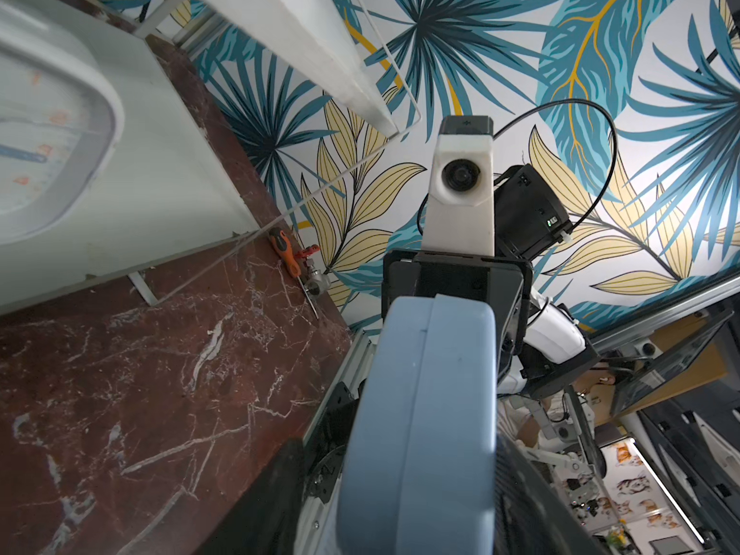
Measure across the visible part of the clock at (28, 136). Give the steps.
Real size: about 9.3 cm
Edges: (28, 8), (28, 236)
Size in the image = 236 - 8 = 228 px
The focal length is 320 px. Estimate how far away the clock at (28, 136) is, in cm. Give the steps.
Depth = focal length * real size / size in the image = 320 * 9.3 / 228 = 13.1 cm
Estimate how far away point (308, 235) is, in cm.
80.6
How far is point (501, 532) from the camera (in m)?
0.083
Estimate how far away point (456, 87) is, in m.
0.678
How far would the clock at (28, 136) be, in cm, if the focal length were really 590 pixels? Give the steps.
Depth = focal length * real size / size in the image = 590 * 9.3 / 228 = 24.1 cm
